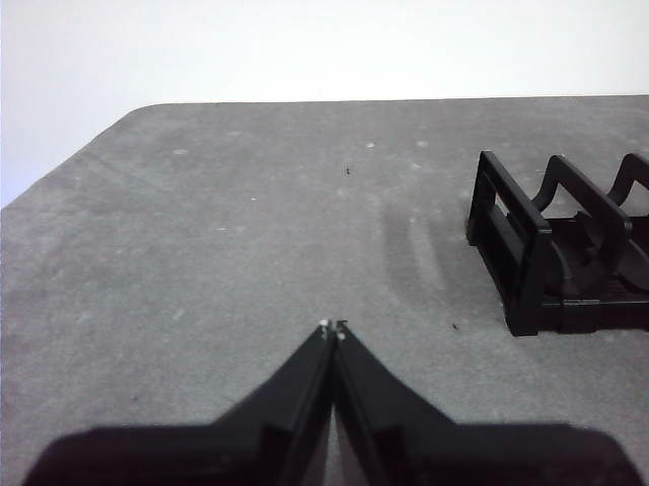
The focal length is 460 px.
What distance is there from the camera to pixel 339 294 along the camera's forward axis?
33.5cm

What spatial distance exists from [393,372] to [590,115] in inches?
22.19

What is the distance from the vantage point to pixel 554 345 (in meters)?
0.29

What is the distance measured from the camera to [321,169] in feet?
1.72

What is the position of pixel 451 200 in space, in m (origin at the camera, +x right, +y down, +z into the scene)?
(0.118, -0.042, 0.454)

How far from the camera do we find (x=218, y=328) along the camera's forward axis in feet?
1.00

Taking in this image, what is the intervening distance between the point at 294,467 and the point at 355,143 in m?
0.54

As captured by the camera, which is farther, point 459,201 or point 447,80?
point 447,80

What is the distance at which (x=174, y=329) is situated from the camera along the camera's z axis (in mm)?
307

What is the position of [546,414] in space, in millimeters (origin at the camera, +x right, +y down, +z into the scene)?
(115, 92, 248)

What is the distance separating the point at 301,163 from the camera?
539 millimetres

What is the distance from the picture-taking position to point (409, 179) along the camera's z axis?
0.50 meters

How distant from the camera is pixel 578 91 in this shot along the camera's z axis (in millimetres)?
746

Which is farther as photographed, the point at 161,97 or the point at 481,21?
the point at 161,97

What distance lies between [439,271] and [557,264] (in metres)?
0.08

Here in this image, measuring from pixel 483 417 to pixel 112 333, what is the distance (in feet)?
0.77

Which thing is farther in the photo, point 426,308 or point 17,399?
point 426,308

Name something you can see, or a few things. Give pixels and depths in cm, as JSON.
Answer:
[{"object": "rack", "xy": [527, 254], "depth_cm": 27.2}]
